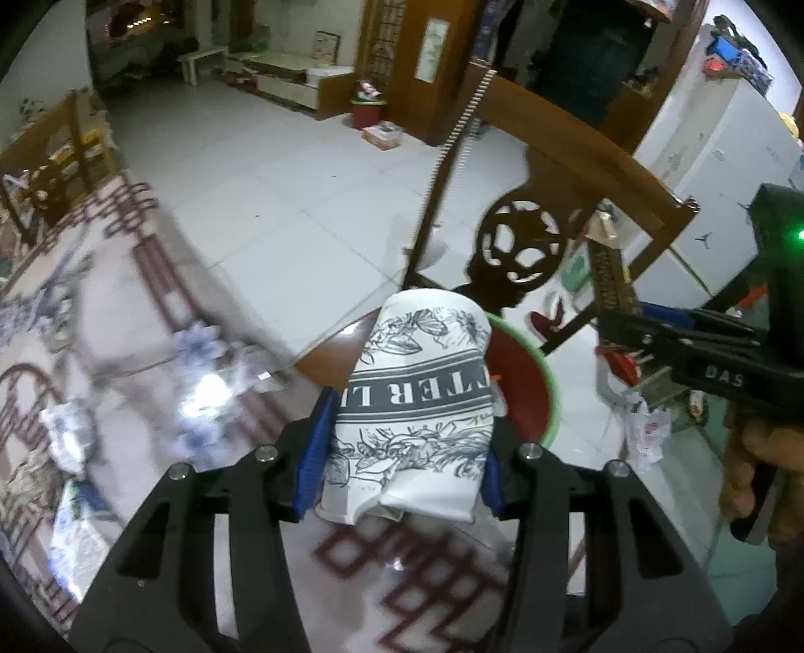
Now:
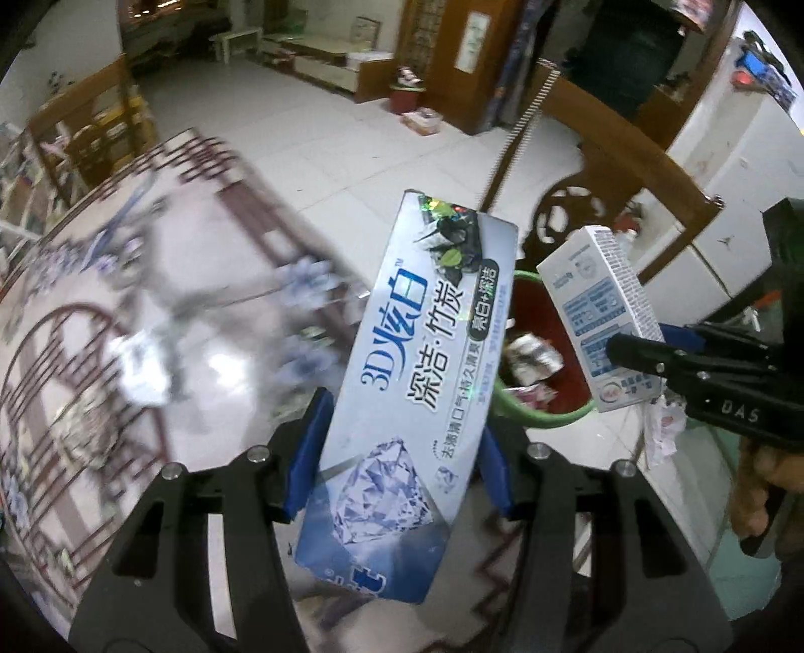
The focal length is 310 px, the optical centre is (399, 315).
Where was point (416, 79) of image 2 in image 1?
[375, 92]
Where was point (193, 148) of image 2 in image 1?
[120, 197]
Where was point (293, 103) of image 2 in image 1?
[255, 124]
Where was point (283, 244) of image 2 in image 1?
[180, 307]
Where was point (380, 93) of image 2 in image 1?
[341, 109]
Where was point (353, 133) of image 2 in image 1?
[312, 152]
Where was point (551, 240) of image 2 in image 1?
[499, 262]
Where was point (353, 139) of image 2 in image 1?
[312, 159]
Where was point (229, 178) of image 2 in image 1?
[143, 232]
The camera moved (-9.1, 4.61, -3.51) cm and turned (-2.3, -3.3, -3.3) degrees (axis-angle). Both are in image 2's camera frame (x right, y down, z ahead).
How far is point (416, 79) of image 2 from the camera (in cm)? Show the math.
Match in image 1: (375, 92)
Lens distortion: too large to triangulate
Estimated depth ≈ 175.4 cm
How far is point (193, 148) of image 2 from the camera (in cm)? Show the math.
Match in image 1: (120, 197)
Lens distortion: too large to triangulate
Estimated depth ≈ 39.7 cm
